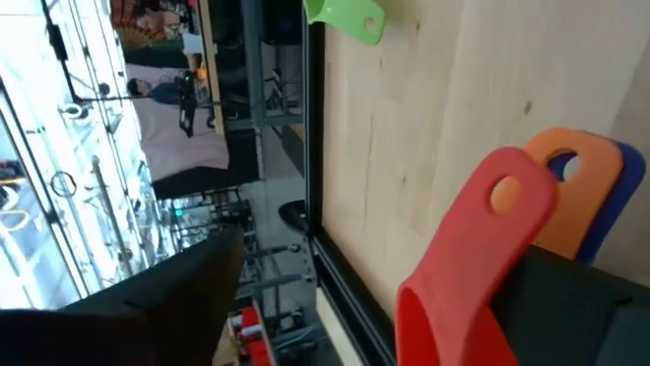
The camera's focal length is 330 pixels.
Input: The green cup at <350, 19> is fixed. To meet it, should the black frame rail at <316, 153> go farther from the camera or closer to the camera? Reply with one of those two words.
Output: closer
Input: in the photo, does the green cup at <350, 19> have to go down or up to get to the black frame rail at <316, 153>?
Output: down
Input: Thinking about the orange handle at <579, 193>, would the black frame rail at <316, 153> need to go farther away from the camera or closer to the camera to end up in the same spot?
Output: closer
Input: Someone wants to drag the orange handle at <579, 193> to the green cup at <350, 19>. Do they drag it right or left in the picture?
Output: left
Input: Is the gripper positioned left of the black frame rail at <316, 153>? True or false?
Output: false
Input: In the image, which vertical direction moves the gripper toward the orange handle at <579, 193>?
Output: up
